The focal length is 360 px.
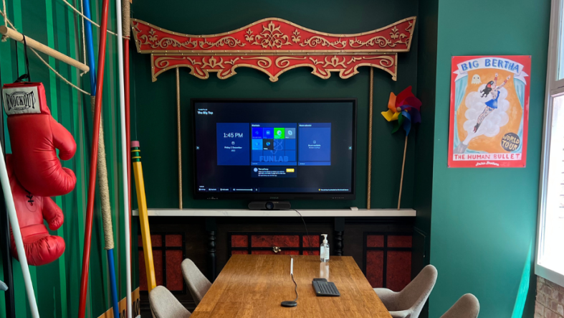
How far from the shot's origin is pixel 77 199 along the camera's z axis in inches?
100

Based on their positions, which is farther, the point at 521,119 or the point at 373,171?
the point at 373,171

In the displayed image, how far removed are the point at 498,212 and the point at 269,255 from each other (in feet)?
6.07

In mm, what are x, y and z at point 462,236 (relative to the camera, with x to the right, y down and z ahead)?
(1446, 620, 2823)

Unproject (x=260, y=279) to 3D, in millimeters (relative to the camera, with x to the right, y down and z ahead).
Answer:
(-128, 732, 2177)

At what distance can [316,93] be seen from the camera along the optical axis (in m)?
3.35

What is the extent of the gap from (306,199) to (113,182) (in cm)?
166

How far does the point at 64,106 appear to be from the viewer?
8.01 ft

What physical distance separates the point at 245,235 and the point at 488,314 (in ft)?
7.03

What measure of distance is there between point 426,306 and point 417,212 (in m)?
0.78

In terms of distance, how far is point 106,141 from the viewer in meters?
2.97

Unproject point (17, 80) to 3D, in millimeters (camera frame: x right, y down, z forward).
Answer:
(-1247, -366, 1782)

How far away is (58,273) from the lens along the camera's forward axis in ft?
7.64

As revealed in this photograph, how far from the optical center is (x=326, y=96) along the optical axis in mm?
3346

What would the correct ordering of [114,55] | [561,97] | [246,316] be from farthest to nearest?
[114,55] > [561,97] > [246,316]

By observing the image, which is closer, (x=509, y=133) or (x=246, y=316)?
(x=246, y=316)

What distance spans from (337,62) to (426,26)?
78 cm

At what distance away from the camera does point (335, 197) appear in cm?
322

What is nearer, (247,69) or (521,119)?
(521,119)

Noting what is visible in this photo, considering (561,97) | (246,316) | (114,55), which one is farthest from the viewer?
(114,55)

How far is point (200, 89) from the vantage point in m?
3.40

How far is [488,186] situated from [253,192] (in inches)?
76.7

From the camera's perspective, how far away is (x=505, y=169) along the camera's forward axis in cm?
279
